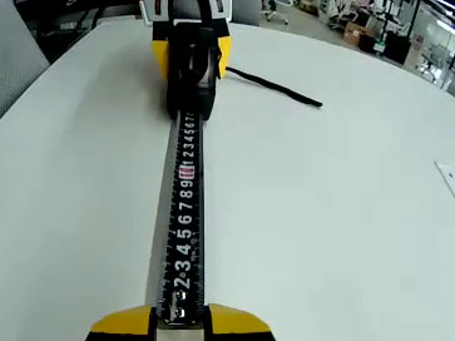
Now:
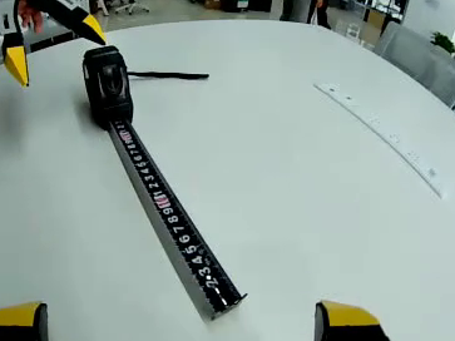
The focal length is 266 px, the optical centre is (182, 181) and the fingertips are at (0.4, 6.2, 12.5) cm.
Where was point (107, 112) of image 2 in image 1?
[179, 96]
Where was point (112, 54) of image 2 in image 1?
[205, 30]
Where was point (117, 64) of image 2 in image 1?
[207, 43]
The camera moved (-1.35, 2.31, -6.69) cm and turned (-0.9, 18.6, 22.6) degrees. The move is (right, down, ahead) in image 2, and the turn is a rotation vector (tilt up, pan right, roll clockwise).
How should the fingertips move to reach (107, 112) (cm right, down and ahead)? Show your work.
Match in image 1: (179, 96)
Lens distortion: too large to triangulate
Depth: about 28.1 cm
Right of the camera: about -8.4 cm
Down from the camera: about -7.7 cm
From the fingertips = (right, down, depth) - fingertips = (-8.4, -7.7, 28.1) - (0.4, 6.2, 12.5) = (-8.8, -13.9, 15.6) cm
Would closing now pinch that exact spot? no
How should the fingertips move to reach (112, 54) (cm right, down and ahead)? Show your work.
Match in image 1: (205, 30)
Lens distortion: too large to triangulate
Depth: about 26.2 cm
Right of the camera: about -7.8 cm
Down from the camera: about -13.9 cm
From the fingertips = (right, down, depth) - fingertips = (-7.8, -13.9, 26.2) - (0.4, 6.2, 12.5) = (-8.2, -20.1, 13.7) cm
Would closing now pinch that exact spot? no
